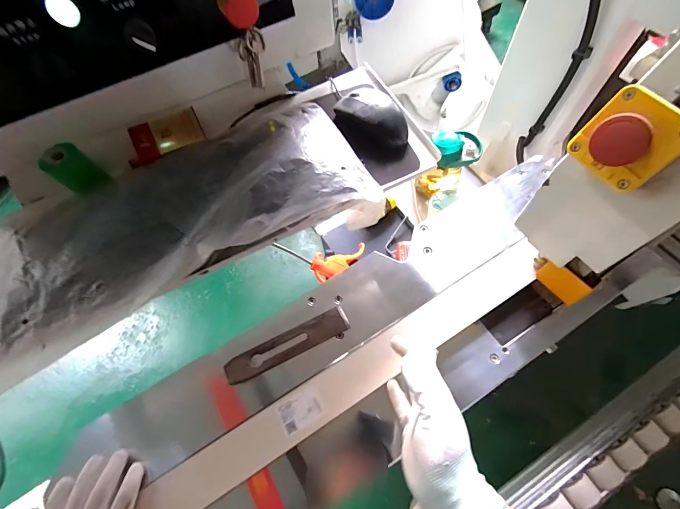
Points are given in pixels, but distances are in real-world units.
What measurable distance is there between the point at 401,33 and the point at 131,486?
141.4cm

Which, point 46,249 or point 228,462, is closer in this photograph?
point 46,249

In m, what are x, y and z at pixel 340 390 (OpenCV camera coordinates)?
(0.001, 0.181, 0.446)

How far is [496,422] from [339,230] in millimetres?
960

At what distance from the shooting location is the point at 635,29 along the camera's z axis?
22.10 inches

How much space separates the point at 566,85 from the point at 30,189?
0.91 m

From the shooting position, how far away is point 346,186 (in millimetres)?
371

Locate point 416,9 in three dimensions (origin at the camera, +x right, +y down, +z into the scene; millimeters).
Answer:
(258, -825, 1130)

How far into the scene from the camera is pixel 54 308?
0.34m

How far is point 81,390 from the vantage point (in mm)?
1377

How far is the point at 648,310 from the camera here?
3.889 ft

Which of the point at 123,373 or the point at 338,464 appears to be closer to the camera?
the point at 338,464

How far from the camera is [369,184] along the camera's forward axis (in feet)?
1.30

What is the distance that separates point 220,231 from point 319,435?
0.97 m

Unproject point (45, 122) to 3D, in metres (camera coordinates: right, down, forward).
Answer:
(-0.362, -0.162, 0.413)

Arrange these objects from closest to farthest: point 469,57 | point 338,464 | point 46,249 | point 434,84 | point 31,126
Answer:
point 46,249 → point 31,126 → point 338,464 → point 469,57 → point 434,84

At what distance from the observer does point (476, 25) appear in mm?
1162

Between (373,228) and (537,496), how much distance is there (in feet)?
2.22

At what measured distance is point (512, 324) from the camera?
0.48 metres

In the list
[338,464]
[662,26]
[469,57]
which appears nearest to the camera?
[662,26]

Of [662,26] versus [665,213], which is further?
[662,26]

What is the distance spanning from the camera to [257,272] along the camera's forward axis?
1.60 m

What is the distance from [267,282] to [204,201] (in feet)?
4.06
